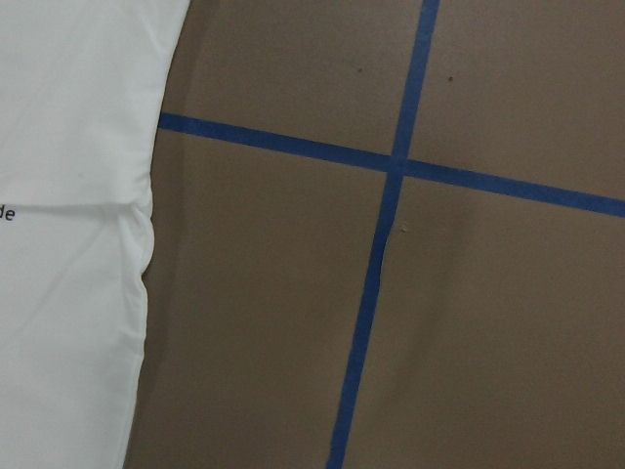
- Tell me the distance from the viewpoint to pixel <334, 323>.
[A] 564mm
[B] 276mm
- [B]
- Looking at this photo, what's the depth of pixel <118, 251>?
[A] 491mm
[B] 266mm
- [B]
- So how far is pixel <287, 52> from pixel <237, 72>?
[A] 54mm
[B] 32mm
- [B]
- Find the depth of pixel <534, 326>.
[A] 1212mm
[B] 132mm
[C] 276mm
[D] 578mm
- [C]
- i need the depth for pixel <287, 52>
[A] 139mm
[B] 71mm
[C] 272mm
- [C]
